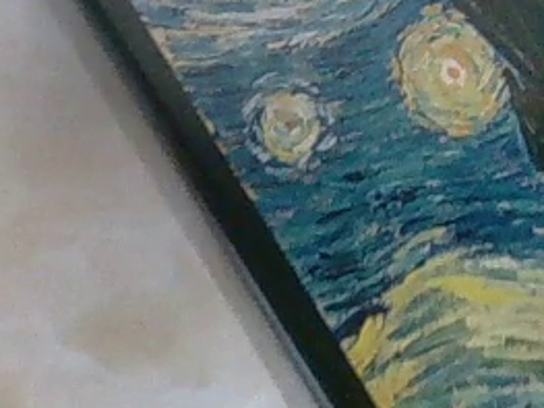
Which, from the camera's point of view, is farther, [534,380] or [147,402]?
[147,402]

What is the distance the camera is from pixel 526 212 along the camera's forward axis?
10.5cm

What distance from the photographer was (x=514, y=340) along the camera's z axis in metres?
0.10

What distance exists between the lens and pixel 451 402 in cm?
10.2

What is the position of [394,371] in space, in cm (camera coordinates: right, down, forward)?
(1.4, 2.0, 10.0)

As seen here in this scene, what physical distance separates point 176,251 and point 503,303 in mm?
92

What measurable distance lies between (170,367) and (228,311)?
1.8 cm

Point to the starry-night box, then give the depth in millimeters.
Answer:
[495,69], 105 millimeters

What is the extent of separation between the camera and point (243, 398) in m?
0.18

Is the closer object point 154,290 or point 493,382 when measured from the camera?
point 493,382

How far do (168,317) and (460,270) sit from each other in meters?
0.09

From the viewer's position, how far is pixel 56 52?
17.6 centimetres

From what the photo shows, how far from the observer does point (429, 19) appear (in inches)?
4.07

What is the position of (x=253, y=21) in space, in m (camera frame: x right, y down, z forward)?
(-0.002, -0.022, 0.098)

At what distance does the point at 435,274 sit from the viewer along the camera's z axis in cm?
10.2

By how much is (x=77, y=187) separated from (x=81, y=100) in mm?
19

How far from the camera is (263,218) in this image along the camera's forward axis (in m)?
0.10
